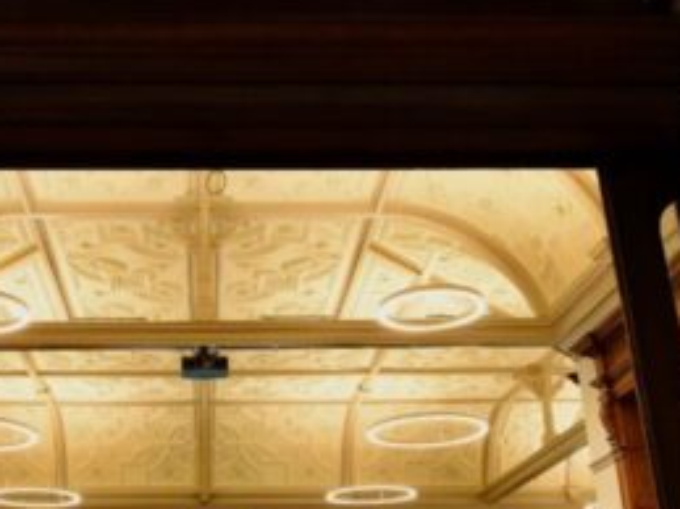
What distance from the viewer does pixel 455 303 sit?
8.76 meters

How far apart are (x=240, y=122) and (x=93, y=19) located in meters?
0.50

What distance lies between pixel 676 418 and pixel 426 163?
98 centimetres

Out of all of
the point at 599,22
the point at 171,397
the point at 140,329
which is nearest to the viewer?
the point at 599,22

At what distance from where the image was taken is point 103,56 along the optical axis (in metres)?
2.60

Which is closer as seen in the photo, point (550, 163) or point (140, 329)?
point (550, 163)

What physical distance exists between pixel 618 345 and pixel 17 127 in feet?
19.7

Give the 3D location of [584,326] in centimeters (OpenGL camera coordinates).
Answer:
(195, -60, -797)

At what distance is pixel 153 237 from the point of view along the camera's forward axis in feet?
26.4

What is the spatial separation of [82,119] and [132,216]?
5.17m

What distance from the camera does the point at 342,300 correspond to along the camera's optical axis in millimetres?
9003

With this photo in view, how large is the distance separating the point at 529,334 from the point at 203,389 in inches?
186

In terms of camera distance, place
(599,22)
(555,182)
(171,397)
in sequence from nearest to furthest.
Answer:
1. (599,22)
2. (555,182)
3. (171,397)

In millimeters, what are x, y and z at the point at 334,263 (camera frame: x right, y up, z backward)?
(-66, -88, -8540)

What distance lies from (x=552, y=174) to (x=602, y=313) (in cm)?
127

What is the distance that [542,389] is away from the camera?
11.5m

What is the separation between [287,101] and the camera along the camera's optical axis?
105 inches

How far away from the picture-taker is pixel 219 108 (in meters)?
2.64

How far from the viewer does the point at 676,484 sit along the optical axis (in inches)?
97.0

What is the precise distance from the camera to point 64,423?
40.8 feet

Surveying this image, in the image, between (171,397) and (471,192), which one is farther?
(171,397)

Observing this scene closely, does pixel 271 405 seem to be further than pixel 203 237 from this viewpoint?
Yes

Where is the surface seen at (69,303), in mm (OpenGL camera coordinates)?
(-2570, -458, -8698)
